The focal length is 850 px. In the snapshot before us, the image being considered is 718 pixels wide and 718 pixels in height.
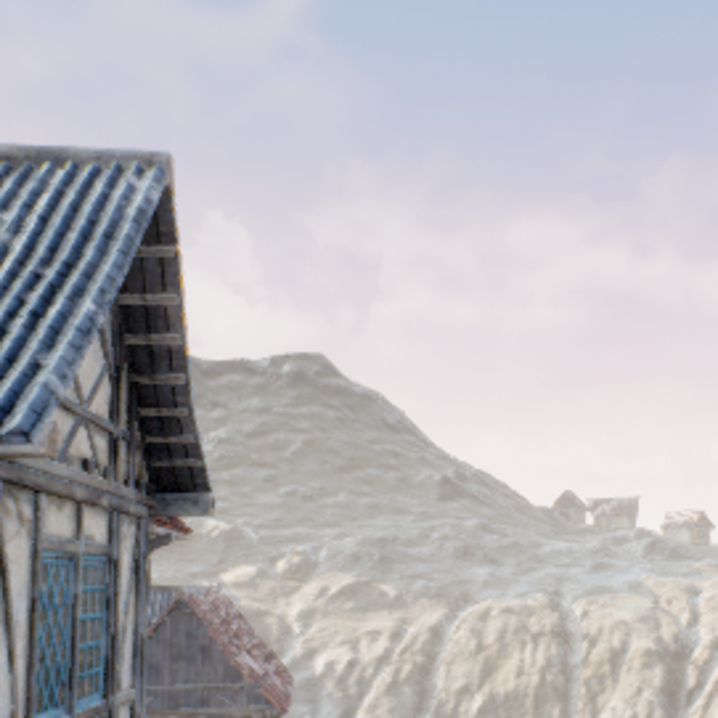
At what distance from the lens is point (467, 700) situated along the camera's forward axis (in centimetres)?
5018

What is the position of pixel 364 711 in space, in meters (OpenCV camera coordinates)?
(0.40, 21.60, 49.48)

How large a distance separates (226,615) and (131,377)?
54.1ft

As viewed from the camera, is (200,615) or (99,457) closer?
(99,457)

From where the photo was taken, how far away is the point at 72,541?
737cm

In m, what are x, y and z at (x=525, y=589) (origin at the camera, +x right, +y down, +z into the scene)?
(14.62, 20.18, 70.17)

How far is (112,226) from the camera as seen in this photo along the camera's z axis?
7.55 meters

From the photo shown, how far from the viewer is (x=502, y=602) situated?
63.2m

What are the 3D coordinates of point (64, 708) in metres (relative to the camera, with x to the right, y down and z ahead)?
(-2.39, 2.94, 7.08)

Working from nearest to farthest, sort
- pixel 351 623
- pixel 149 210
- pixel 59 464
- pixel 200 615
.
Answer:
1. pixel 59 464
2. pixel 149 210
3. pixel 200 615
4. pixel 351 623

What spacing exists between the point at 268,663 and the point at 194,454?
54.3 feet

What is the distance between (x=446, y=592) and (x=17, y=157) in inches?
2583

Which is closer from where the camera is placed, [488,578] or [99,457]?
[99,457]

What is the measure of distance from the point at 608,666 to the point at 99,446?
1986 inches

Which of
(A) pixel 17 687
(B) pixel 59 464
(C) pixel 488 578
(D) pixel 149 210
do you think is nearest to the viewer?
(A) pixel 17 687

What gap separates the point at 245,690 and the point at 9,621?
1556 cm

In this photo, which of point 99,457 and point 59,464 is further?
point 99,457

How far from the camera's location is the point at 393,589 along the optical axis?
2755 inches

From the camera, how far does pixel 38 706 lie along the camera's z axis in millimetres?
6583

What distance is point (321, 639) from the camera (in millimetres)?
60021

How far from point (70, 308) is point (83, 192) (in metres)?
1.70

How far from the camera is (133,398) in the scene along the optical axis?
9.32 metres

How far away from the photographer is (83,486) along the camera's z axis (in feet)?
25.1
